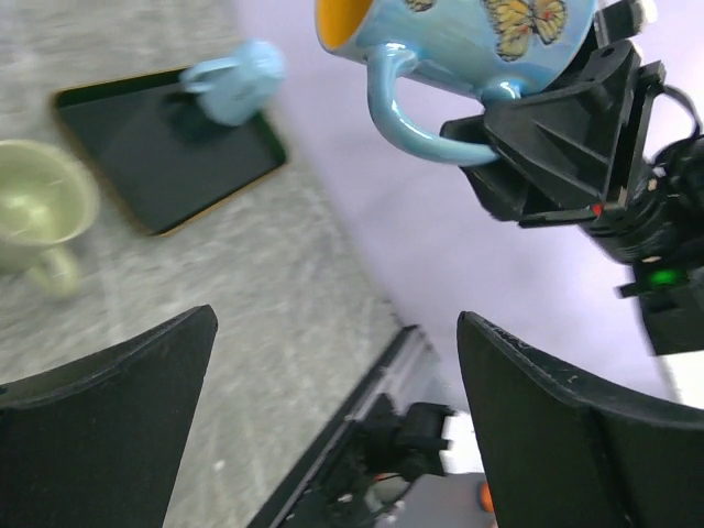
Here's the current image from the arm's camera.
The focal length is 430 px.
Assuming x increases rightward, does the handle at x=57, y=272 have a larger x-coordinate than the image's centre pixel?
No.

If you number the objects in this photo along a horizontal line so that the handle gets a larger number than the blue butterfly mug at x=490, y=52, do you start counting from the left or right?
Right.

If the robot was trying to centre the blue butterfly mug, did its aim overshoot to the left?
Yes.

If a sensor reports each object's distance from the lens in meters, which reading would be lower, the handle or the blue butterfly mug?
The blue butterfly mug.

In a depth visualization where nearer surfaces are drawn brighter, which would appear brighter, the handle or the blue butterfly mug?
The blue butterfly mug.

